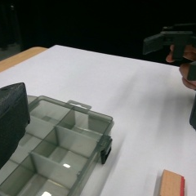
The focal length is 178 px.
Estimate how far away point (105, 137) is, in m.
0.228
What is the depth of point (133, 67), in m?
0.501
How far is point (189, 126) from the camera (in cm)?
30.2
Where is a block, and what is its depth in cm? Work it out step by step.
Location: (171, 184)
Edge pixels: (160, 182), (185, 182)
Size in the image = 185 - 160 = 25 px
Real size ≈ 2.9 cm
Distance from the camera = focal length * real size / size in the image = 178 * 2.9 / 25 = 20.6 cm
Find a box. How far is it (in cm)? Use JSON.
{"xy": [55, 143], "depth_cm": 25.0}
